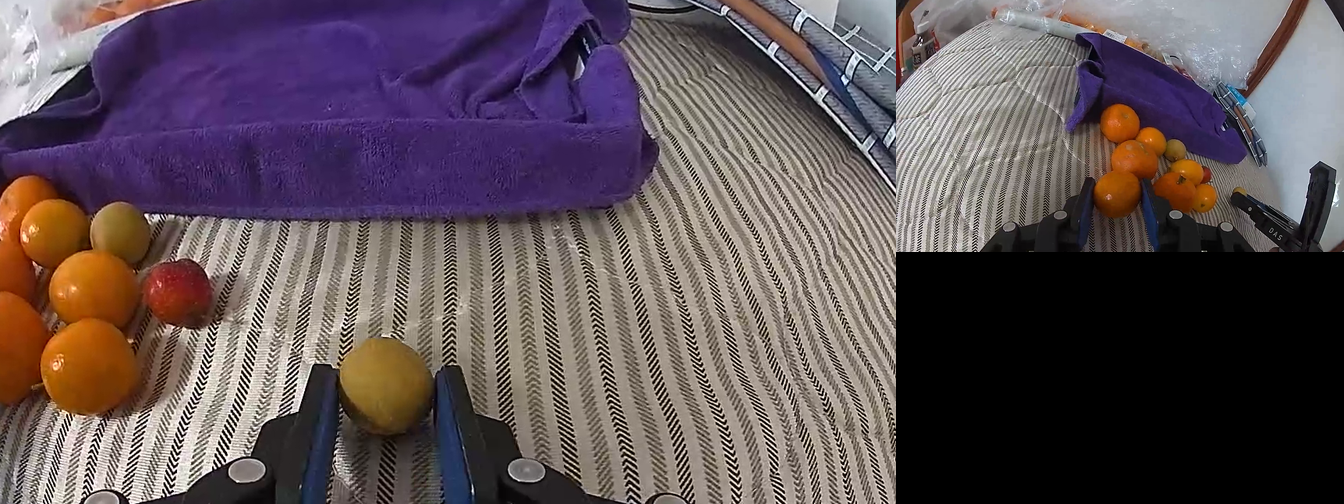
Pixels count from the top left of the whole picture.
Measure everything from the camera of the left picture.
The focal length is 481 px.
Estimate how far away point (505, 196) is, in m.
0.16
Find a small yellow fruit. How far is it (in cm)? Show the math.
Location: (384, 384)
Opposite edges: (387, 337), (387, 435)
Size in the image = 435 − 337 = 98 px
Actual size ≈ 2.4 cm
Distance from the camera = focal length × actual size ÷ size in the image = 481 × 2.4 ÷ 98 = 11.8 cm
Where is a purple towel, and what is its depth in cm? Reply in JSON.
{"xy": [344, 101], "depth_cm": 23.5}
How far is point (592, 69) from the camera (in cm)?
19.0
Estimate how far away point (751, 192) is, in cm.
16.7
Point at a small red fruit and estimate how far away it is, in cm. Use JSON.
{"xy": [178, 292], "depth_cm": 14.6}
